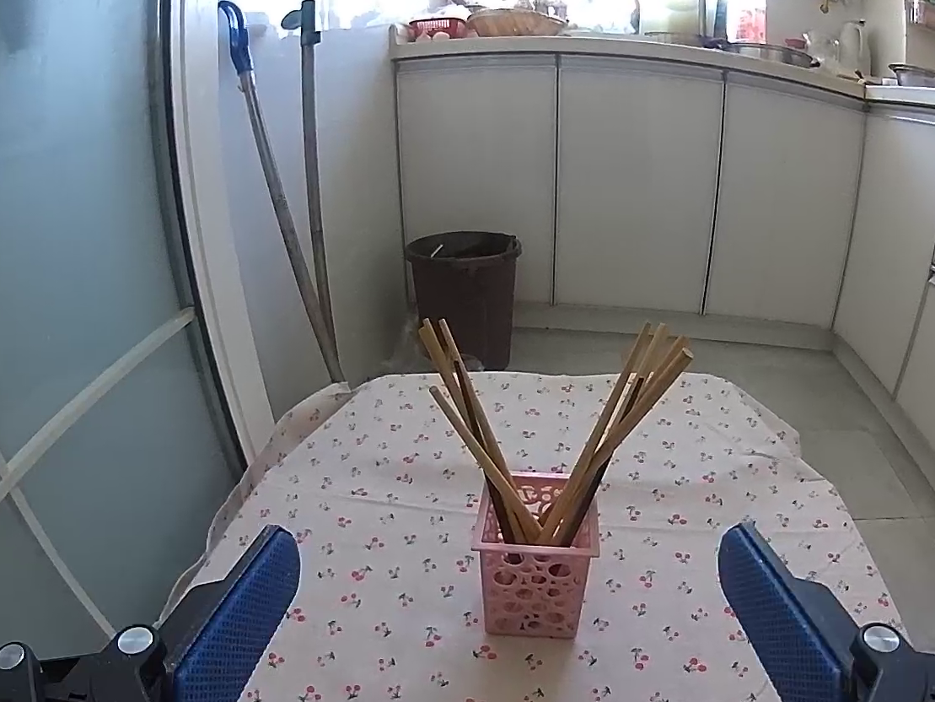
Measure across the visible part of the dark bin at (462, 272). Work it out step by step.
Actual span ≈ 21.9 cm
Edge pixels: (414, 292), (512, 303)
Span in the image = sqrt((512 - 414)^2 + (303 - 292)^2) = 99 px
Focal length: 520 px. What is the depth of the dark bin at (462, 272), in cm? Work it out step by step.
Distance from the camera = focal length * actual span / span in the image = 520 * 21.9 / 99 = 115.0 cm
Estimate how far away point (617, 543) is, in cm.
43.3
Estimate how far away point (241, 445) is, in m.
0.510
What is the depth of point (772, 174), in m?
1.101
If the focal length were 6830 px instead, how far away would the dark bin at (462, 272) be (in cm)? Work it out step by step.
Distance from the camera = focal length * actual span / span in the image = 6830 * 21.9 / 99 = 1510.9 cm
